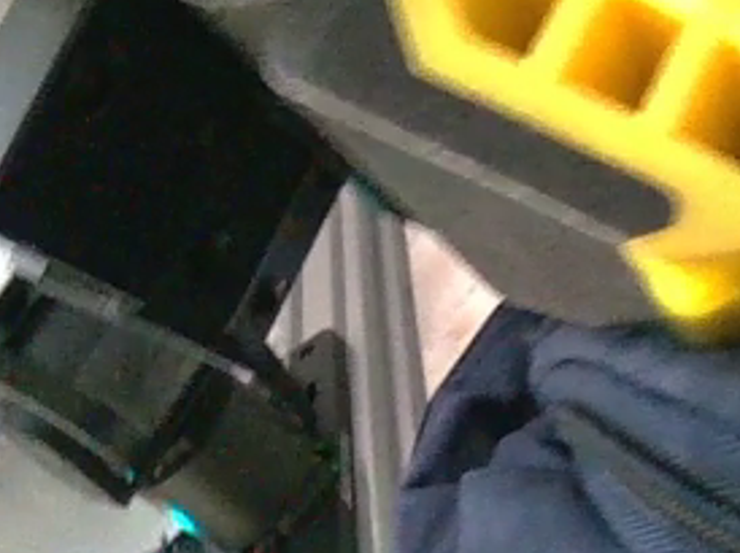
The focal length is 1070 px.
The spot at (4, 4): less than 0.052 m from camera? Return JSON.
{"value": false}
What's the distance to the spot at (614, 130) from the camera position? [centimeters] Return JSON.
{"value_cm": 9.0}
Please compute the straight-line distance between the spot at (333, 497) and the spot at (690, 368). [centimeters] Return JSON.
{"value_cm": 33.9}
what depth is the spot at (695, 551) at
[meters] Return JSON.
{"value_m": 0.097}
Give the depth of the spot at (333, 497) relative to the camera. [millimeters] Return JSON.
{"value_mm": 430}
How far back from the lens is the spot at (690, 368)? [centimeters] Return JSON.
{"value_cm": 10.4}
